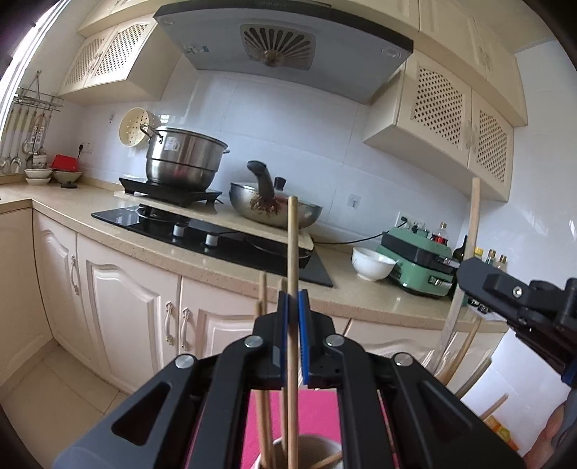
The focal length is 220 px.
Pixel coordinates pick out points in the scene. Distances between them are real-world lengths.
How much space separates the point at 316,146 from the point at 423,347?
90.4 centimetres

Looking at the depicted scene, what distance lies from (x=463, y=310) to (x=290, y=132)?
1.037 metres

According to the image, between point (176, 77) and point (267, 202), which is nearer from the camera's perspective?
point (267, 202)

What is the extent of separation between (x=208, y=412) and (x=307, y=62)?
102.7cm

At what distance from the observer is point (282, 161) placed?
95.6 centimetres

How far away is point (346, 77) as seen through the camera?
712 millimetres

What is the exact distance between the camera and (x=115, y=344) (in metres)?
0.519

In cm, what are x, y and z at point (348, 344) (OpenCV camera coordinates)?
(2.3, 4.0, 7.8)

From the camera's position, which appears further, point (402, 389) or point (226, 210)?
point (226, 210)

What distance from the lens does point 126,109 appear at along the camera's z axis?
0.846 metres

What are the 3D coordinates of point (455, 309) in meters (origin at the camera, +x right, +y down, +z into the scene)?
(0.093, 0.038, 0.095)

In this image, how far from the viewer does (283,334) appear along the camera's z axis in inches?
3.35

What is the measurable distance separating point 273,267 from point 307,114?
75.2 cm

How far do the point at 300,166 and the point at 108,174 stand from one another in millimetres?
1109

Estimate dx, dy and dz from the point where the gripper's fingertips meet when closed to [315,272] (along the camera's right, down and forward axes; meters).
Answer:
(0.071, 0.051, 0.480)

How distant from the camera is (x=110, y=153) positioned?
901 mm

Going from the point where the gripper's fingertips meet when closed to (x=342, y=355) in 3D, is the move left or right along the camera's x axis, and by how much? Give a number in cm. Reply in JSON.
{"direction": "right", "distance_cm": 1.9}

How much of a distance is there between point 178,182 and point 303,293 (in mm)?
663

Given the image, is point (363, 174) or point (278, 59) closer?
point (278, 59)

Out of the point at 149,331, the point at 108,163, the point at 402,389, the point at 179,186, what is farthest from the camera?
the point at 108,163

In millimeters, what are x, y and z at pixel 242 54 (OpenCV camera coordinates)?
(-207, -804, 683)

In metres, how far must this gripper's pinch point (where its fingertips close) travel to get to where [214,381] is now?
0.079

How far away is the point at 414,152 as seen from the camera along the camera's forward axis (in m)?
0.782

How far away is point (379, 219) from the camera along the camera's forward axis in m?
1.018

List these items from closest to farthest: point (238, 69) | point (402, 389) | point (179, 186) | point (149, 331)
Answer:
point (402, 389)
point (149, 331)
point (179, 186)
point (238, 69)

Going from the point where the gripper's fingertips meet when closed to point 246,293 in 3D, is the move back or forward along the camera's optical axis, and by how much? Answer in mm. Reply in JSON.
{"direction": "forward", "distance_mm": 328}

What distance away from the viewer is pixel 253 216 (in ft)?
2.044
